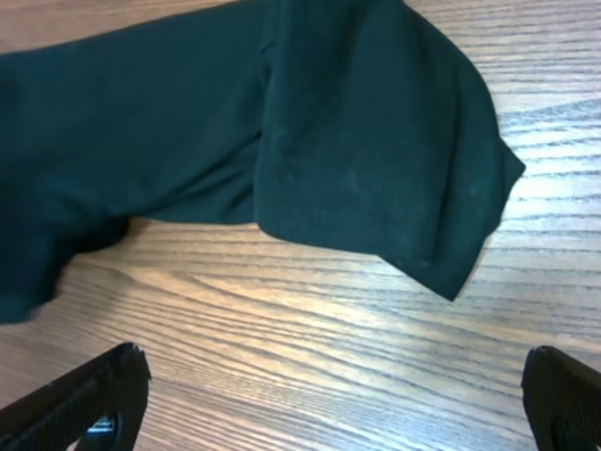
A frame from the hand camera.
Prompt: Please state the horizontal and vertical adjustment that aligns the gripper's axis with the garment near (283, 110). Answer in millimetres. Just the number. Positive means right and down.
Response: [-29, -23]

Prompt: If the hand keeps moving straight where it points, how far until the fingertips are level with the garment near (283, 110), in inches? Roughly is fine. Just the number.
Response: 6

